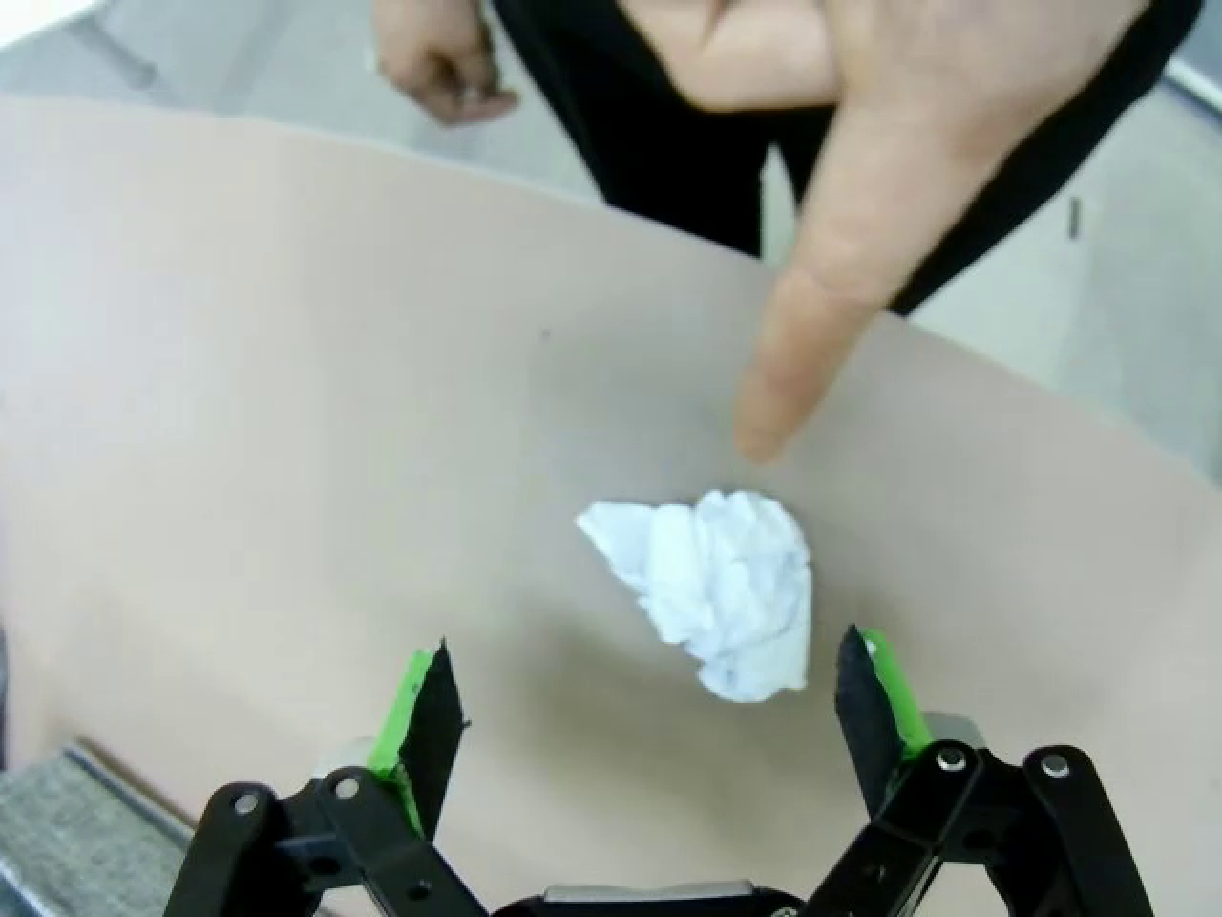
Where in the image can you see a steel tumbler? no steel tumbler visible
Locate the wad with one point. 711,591
